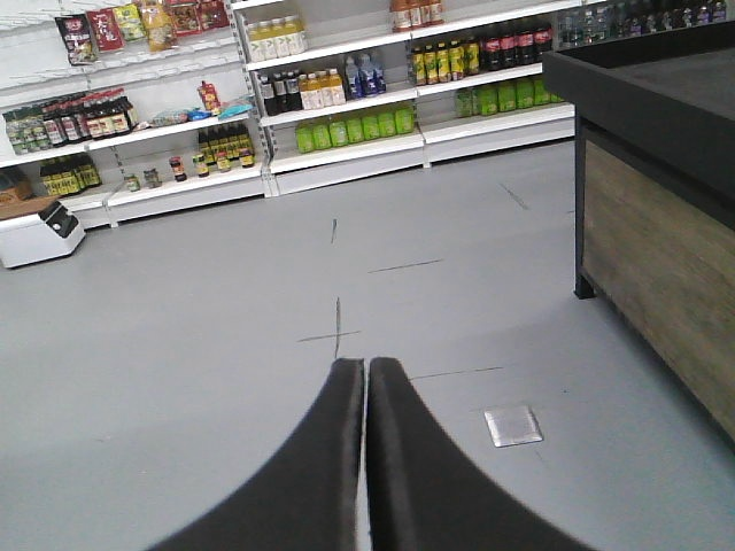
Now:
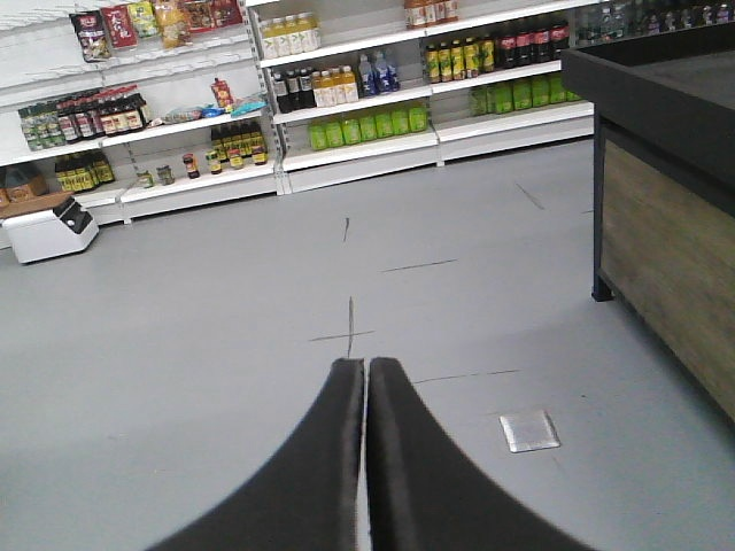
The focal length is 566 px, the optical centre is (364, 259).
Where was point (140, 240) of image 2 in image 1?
[128, 243]
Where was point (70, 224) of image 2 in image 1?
[56, 228]
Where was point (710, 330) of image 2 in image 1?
[687, 324]
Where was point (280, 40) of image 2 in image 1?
[267, 43]
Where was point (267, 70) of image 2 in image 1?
[253, 73]
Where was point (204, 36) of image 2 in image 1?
[191, 39]
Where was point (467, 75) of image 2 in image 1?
[453, 77]
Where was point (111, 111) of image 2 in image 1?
[98, 115]
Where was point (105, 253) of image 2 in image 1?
[91, 256]
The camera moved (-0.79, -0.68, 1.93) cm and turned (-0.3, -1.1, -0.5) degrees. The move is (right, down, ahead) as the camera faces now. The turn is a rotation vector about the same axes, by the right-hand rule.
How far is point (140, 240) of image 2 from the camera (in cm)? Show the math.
In image 1: (128, 243)
Lens distortion: small
Corrected for the turn = (128, 243) rotated by (0.3, 1.1, 0.5) degrees = (141, 238)
Shift in y = 238 - 240 = -2 px, too small to triangulate
Estimated depth: about 302.7 cm
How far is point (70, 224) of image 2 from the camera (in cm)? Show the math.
In image 1: (56, 228)
Lens distortion: small
Corrected for the turn = (56, 228) rotated by (0.3, 1.1, 0.5) degrees = (70, 223)
Shift in y = 223 - 224 = -1 px, too small to triangulate
Estimated depth: about 301.1 cm
